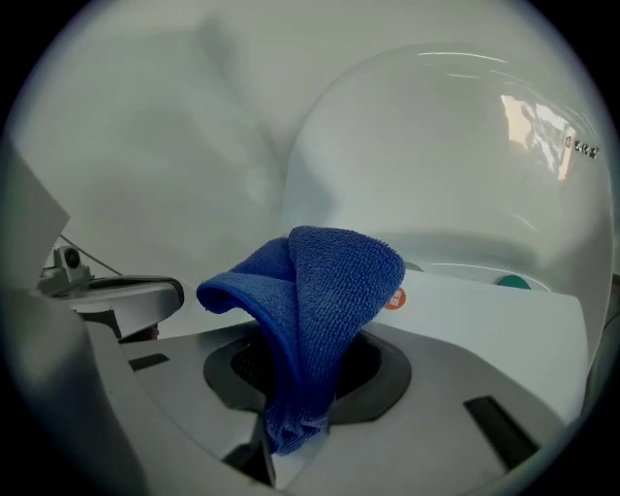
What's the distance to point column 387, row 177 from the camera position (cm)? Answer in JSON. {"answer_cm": 11.6}
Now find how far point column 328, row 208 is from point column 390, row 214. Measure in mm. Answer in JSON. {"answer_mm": 62}
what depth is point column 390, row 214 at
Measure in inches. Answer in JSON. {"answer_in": 5.2}
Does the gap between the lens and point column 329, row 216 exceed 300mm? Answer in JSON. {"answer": false}
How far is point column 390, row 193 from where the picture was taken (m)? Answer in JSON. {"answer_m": 0.122}
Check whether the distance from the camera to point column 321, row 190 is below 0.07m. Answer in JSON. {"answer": false}
